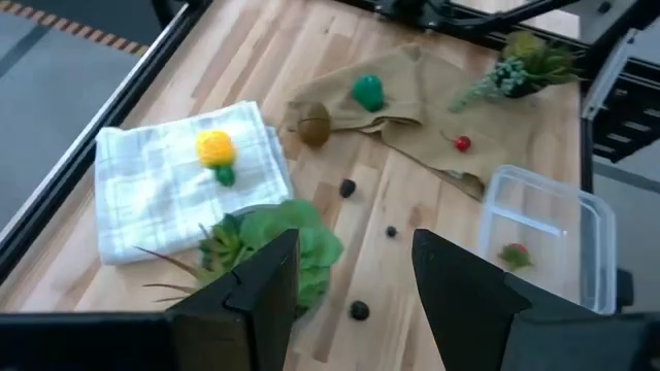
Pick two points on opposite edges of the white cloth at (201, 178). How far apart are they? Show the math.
Real size ≈ 25.3 cm
Edges: (96, 198), (285, 163)
Size in pixels = sqrt((285 - 96)^2 + (198 - 163)^2) = 192 px
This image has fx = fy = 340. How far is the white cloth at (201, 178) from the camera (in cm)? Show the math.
Distance = focal length * real size / size in pixels = 340 * 25.3 / 192 = 44.8 cm
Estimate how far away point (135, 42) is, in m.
1.659
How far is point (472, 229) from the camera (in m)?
0.495
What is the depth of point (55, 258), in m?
0.423
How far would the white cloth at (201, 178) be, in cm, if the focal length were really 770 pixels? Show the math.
Distance = focal length * real size / size in pixels = 770 * 25.3 / 192 = 101.5 cm
